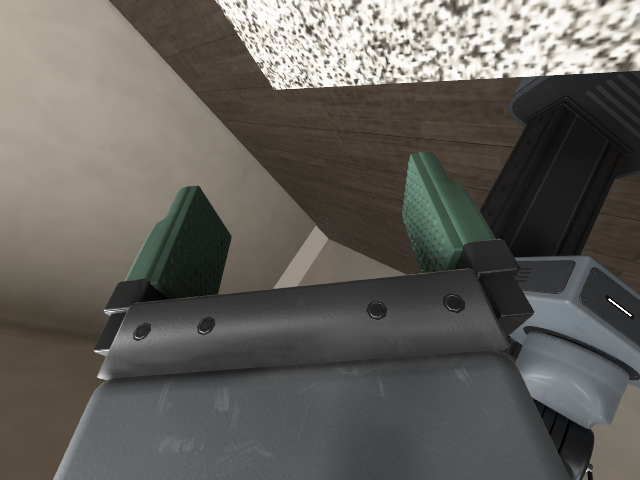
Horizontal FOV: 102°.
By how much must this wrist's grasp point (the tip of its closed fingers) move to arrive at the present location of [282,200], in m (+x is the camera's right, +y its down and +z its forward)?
(-0.629, -0.650, 4.272)

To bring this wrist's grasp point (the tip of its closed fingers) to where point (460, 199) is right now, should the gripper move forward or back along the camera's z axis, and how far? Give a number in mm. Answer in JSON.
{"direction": "back", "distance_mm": 41}

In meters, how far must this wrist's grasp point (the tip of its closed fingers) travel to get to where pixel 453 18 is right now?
0.21

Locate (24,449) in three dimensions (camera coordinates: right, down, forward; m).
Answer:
(-1.938, 1.374, 1.705)

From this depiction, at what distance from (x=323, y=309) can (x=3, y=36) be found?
344.8 centimetres

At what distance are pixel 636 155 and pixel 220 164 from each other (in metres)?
3.60

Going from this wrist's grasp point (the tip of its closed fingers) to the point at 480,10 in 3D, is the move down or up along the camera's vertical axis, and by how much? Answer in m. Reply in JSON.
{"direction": "up", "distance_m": 0.156}

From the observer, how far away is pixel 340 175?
2649 millimetres

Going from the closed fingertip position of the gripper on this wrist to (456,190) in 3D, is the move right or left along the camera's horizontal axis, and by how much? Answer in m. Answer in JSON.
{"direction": "right", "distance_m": 0.054}

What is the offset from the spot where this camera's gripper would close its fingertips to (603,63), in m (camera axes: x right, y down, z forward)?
(0.208, -0.106, 0.055)

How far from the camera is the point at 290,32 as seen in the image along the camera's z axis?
1.051 ft

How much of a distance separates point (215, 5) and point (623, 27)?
211.2 centimetres

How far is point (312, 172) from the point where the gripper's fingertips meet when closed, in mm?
2975

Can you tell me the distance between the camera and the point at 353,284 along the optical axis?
67 mm

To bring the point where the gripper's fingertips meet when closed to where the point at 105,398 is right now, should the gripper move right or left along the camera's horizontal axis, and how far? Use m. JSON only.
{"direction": "left", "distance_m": 0.042}

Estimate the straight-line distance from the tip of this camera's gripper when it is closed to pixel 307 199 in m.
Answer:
3.98

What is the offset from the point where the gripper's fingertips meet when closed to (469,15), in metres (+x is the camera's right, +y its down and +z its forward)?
(0.124, -0.158, 0.075)

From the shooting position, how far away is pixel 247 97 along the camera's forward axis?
236.1 cm

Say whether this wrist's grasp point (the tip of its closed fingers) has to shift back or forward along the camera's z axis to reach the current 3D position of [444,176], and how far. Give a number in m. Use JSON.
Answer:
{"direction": "back", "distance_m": 0.032}

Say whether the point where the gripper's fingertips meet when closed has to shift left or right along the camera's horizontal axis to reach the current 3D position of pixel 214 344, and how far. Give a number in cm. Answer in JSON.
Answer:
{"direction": "left", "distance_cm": 2.0}
